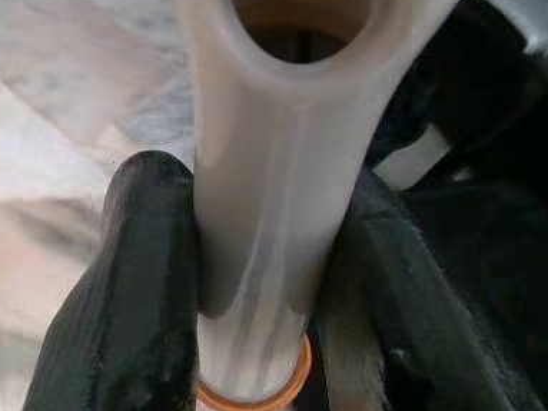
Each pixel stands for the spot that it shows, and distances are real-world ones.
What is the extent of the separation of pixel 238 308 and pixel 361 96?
3.9 centimetres

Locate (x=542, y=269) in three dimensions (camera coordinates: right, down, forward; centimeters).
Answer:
(40.2, 9.5, 94.4)

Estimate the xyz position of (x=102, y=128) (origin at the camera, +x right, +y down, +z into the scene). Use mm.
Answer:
(-302, -136, 1002)

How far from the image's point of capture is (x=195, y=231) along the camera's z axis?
0.08 m

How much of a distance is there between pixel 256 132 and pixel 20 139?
0.95 m

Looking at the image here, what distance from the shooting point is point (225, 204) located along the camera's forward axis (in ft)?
0.24

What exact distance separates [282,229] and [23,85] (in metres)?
1.02

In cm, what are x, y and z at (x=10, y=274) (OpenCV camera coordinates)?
(-37.1, 9.8, 80.3)

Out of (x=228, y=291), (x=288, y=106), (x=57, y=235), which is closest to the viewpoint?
(x=288, y=106)

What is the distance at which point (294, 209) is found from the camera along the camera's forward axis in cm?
7.3

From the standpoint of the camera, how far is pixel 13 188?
87.0cm

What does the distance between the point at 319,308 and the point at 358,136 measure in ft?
0.12

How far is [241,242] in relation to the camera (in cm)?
7.7

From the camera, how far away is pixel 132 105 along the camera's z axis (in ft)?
3.47

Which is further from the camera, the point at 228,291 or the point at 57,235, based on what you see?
the point at 57,235

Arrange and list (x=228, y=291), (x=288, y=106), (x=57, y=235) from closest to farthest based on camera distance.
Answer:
(x=288, y=106)
(x=228, y=291)
(x=57, y=235)

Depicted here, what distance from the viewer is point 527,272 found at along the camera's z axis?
927mm

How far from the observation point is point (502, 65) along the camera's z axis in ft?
2.88

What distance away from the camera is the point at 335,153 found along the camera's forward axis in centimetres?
6.9

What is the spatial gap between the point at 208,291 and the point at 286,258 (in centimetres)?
1.4

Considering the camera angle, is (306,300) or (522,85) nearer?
(306,300)

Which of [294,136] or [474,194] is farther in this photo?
[474,194]
